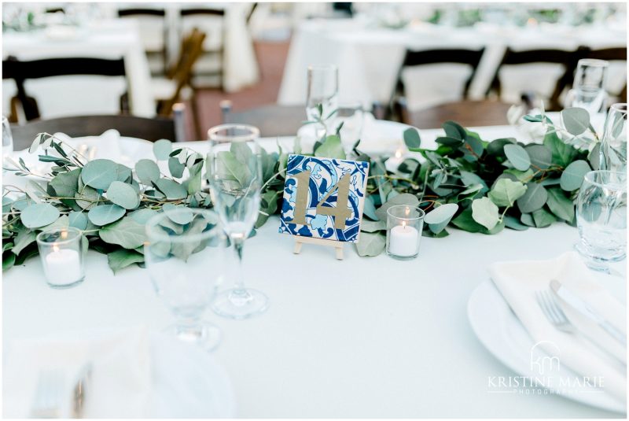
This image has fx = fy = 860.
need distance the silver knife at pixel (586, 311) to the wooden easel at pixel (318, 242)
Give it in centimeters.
34.4
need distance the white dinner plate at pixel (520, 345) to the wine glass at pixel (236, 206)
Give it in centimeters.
32.8
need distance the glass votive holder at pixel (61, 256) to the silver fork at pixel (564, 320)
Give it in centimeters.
56.2
